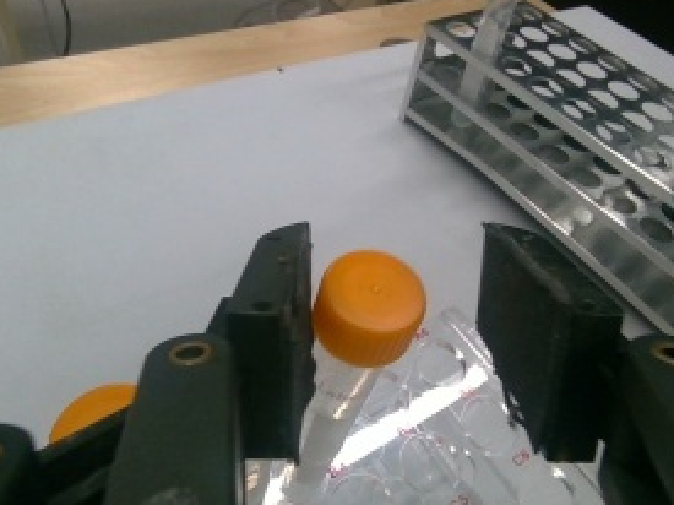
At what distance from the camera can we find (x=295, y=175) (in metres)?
0.330

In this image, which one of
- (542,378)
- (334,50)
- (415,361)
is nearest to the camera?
(542,378)

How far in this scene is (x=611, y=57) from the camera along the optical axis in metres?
0.339

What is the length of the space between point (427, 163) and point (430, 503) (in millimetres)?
219

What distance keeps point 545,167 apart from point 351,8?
180.5 centimetres

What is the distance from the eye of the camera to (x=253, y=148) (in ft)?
1.119

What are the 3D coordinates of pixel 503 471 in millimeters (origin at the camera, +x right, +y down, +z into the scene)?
(71, 93, 223)

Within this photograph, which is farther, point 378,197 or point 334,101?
point 334,101

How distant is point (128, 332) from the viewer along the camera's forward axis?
0.793 feet

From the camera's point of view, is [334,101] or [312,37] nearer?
[334,101]

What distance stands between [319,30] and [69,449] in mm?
499

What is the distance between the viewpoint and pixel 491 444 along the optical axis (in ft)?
0.758

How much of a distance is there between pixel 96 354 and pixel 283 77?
0.253 meters

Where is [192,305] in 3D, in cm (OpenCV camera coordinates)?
(-6.9, 2.5, 25.6)

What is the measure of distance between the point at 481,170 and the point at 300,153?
0.383 feet

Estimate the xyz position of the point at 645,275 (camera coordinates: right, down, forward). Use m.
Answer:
(0.163, 0.012, 0.278)

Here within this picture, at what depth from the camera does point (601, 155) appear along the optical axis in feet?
0.887

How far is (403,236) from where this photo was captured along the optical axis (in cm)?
30.8

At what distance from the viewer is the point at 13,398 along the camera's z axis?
8.42 inches

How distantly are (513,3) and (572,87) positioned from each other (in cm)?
5.7

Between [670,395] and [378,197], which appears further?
[378,197]

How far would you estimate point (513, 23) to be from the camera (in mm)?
351

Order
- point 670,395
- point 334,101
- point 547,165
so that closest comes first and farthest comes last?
point 670,395, point 547,165, point 334,101
